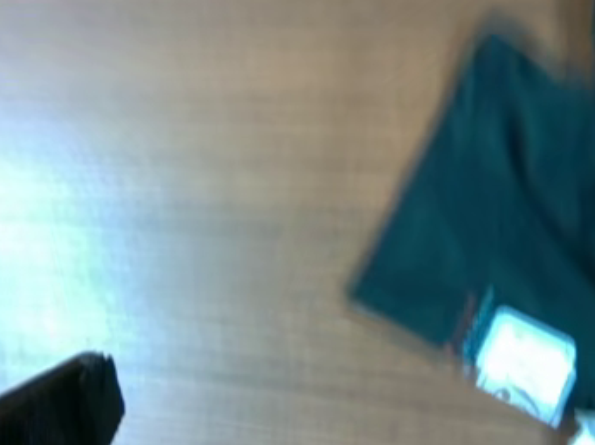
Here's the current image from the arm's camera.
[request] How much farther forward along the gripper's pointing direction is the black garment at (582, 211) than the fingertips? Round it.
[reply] Still 16 centimeters.
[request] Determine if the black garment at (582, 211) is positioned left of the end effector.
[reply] no
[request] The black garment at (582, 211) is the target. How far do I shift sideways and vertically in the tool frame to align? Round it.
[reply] Shift 9 centimeters to the right and 5 centimeters down.
